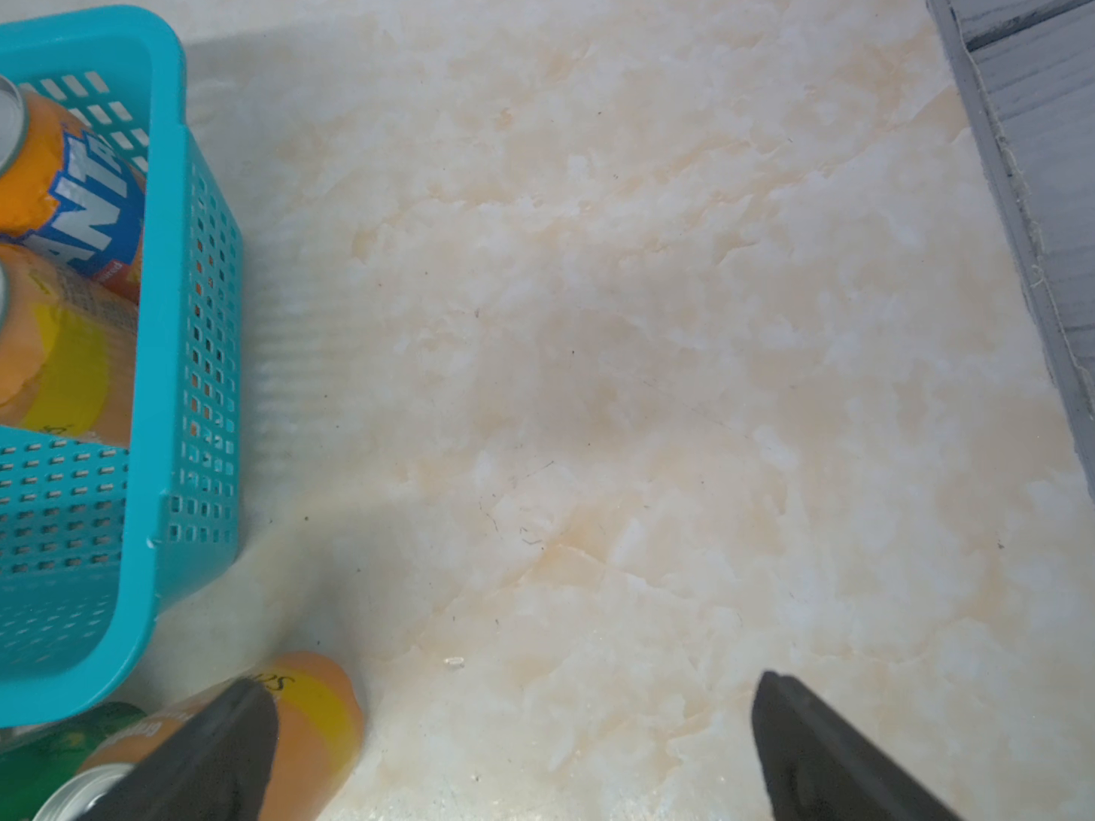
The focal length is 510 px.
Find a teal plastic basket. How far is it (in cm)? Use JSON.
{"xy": [1, 552], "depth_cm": 27.9}
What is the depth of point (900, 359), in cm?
25.9
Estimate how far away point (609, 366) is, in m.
0.271
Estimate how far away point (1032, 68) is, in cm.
28.7
